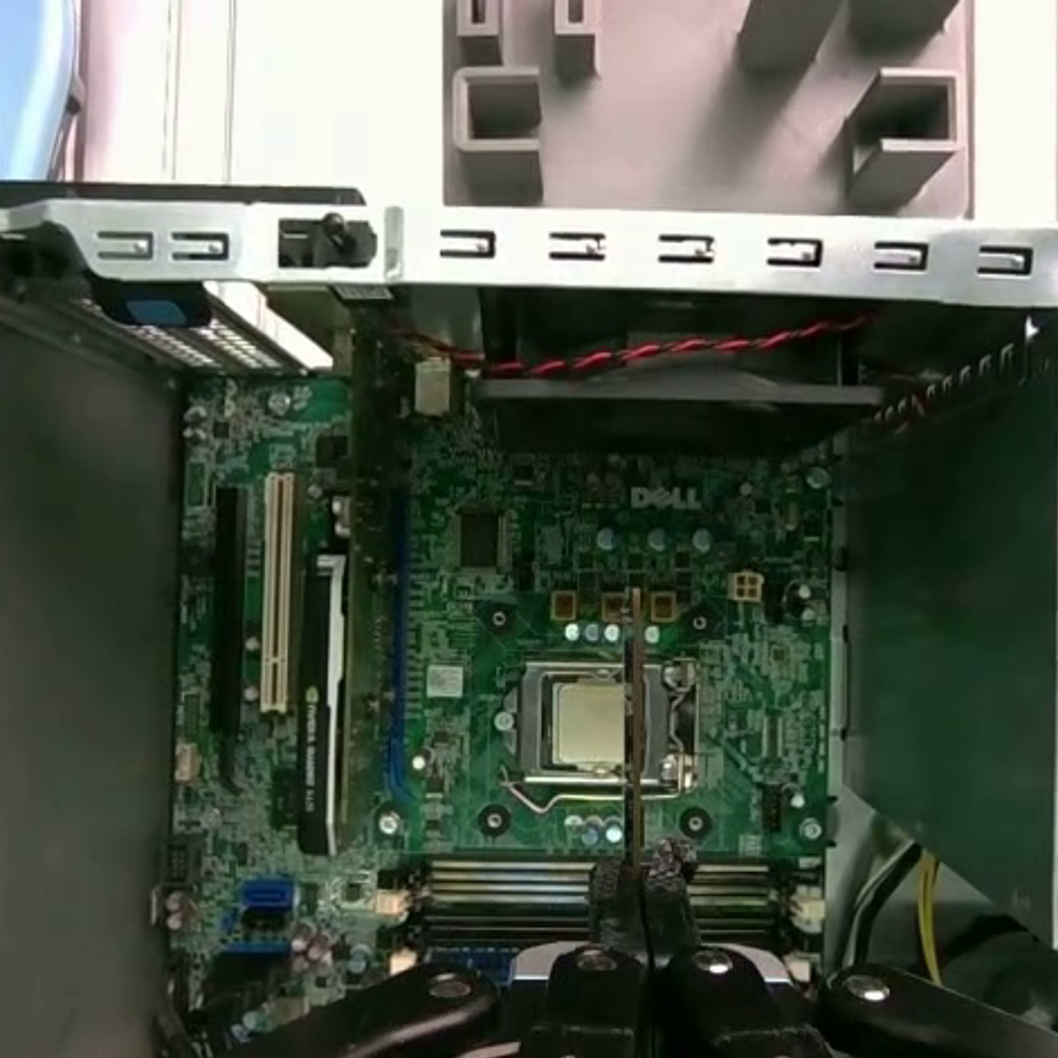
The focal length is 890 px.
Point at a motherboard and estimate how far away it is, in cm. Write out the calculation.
Location: (412, 596)
Edges: (178, 686), (827, 692)
Size in the image = sqrt((827 - 178)**2 + (692 - 686)**2) = 649 px
Actual size ~ 24.2 cm
Distance from the camera = focal length * actual size / size in the image = 890 * 24.2 / 649 = 33.2 cm
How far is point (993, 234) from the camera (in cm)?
18.1
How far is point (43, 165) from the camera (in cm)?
31.7
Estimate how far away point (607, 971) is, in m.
0.111
